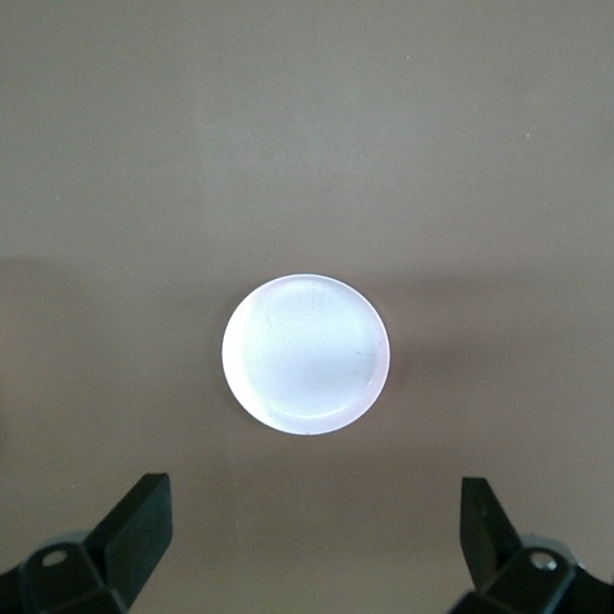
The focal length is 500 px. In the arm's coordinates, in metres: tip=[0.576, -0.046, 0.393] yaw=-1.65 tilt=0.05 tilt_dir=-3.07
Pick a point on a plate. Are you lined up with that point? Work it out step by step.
Plate: at (306, 348)
Spot straight below the gripper: (337, 304)
Gap right in the image ≈ -0.036 m
Gap up in the image ≈ -0.051 m
Image right, in the arm's axes = (cos(yaw), sin(yaw)) = (cos(-1.65), sin(-1.65)) = (-0.079, -0.997)
Image up, in the arm's axes = (-sin(yaw), cos(yaw)) = (0.997, -0.079)
Move = gap right * image right + gap up * image up = -0.036 * (-0.079, -0.997) + (-0.051) * (0.997, -0.079) = (-0.048, 0.040) m
New position = tip + move = (0.576, -0.046) + (-0.048, 0.040) = (0.528, -0.006) m
Distance to move = sqrt((-0.048)^2 + 0.040^2) = 0.062 m
Lined up (within 0.02 m)? 0.062 >= 0.02, so no
